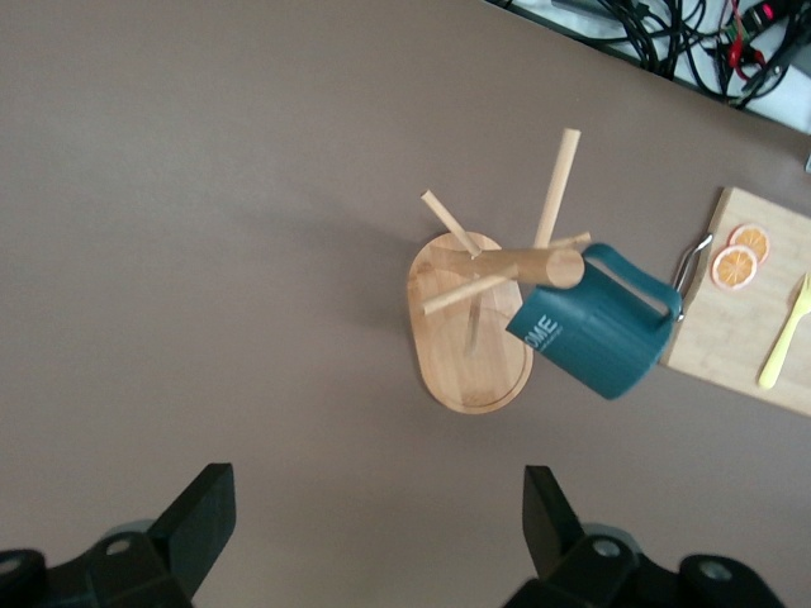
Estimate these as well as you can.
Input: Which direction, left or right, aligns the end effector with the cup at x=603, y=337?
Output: For the cup at x=603, y=337, it's right.
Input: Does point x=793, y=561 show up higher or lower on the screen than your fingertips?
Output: Point x=793, y=561 is lower in the 2D image.
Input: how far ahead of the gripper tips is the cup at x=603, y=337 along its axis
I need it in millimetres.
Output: Close to 178 mm.
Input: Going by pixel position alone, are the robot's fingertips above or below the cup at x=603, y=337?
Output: The robot's fingertips appear below the cup at x=603, y=337 in the photo.
